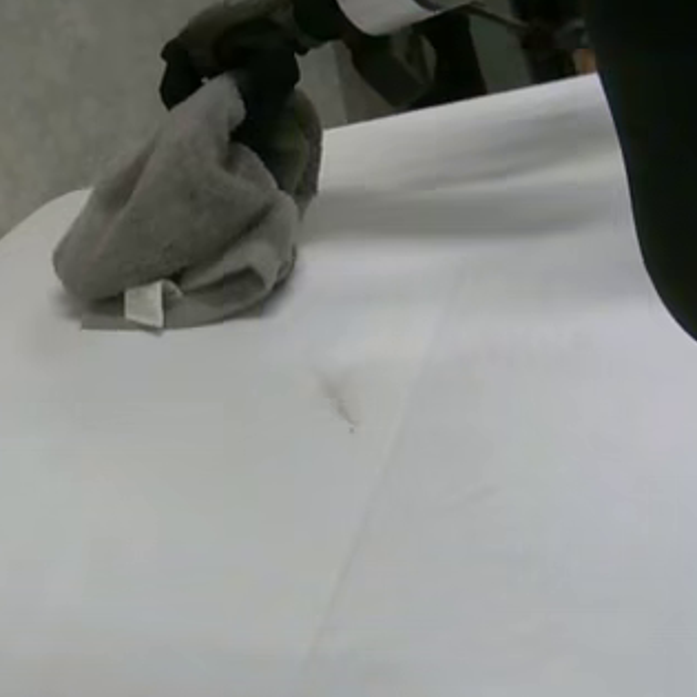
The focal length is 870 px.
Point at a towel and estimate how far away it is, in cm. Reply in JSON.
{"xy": [182, 237], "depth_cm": 54.0}
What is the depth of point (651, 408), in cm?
33.5
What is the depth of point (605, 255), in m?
0.44
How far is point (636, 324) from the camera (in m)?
0.39
